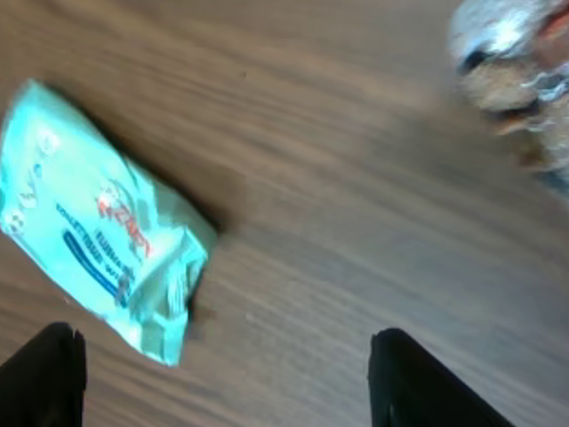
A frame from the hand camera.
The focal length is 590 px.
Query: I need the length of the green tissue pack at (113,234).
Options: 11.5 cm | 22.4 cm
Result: 11.5 cm
